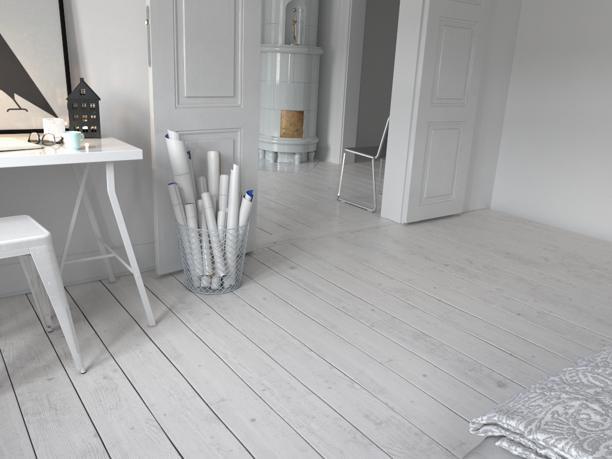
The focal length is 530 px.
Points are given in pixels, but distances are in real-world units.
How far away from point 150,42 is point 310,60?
3.81 meters

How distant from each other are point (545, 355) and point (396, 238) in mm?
1576

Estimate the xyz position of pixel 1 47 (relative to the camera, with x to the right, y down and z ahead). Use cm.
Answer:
(-127, -75, 220)

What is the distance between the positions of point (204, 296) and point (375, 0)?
5840 mm

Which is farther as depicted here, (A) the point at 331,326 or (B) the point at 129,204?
(B) the point at 129,204

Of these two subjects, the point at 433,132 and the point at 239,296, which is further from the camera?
the point at 433,132

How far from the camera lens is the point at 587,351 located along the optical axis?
228cm

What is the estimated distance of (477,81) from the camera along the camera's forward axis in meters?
4.06

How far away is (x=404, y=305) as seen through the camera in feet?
8.67

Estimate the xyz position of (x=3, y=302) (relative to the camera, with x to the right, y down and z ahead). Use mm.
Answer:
(-1405, 346, 2466)

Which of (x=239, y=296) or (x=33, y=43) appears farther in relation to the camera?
(x=239, y=296)

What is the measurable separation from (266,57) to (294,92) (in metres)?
0.51

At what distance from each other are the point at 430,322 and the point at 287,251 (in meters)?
1.14

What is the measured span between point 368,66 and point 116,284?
5.61m

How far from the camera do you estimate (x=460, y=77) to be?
3930mm

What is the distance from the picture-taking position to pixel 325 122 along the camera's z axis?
21.6ft

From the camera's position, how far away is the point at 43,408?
1.74 metres

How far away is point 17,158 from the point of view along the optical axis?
1799 mm

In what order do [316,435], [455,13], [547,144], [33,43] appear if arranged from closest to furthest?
[316,435] → [33,43] → [455,13] → [547,144]

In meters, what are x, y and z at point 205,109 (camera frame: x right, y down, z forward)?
(-0.52, -0.61, 2.76)

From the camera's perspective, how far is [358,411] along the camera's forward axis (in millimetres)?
1803

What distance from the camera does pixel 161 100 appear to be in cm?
257

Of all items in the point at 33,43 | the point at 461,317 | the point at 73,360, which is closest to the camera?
the point at 73,360
